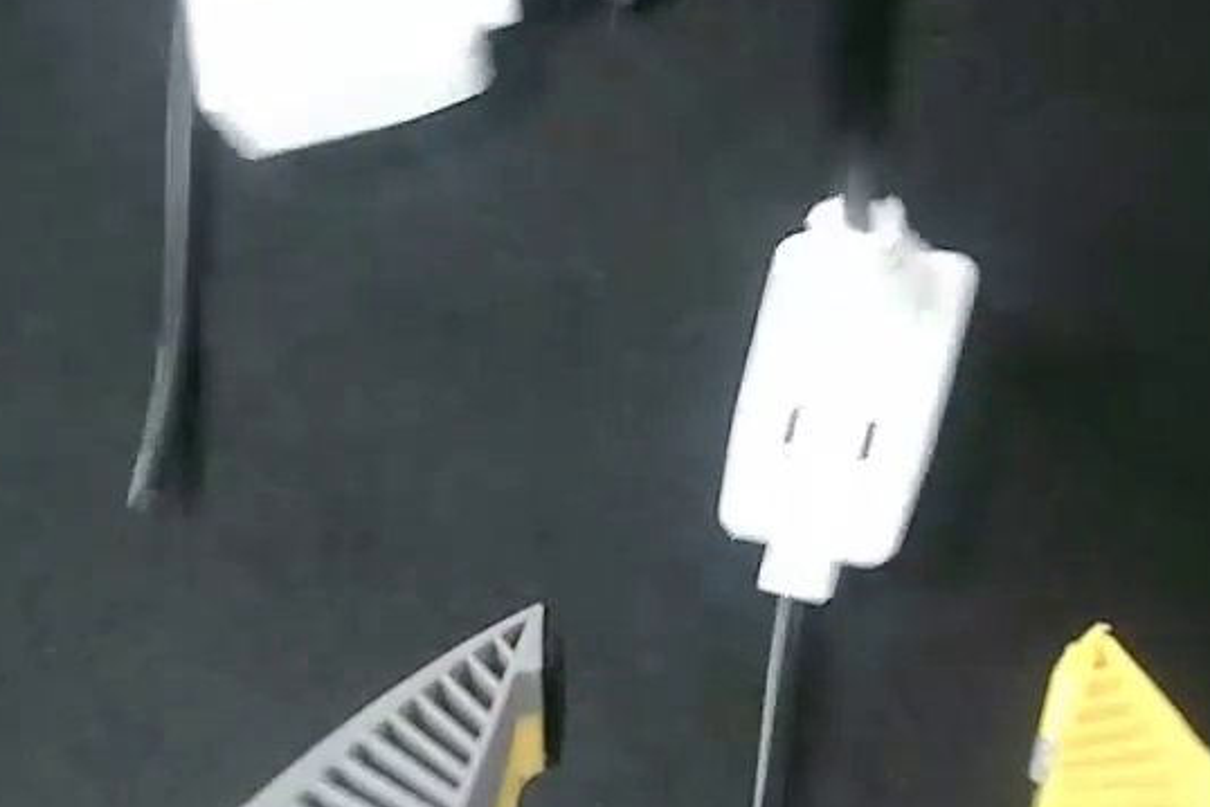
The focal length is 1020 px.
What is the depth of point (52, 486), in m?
0.207
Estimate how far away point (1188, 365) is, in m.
0.161
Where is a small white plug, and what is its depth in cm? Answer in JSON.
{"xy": [864, 311], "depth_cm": 14.4}
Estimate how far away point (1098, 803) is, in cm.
9.5
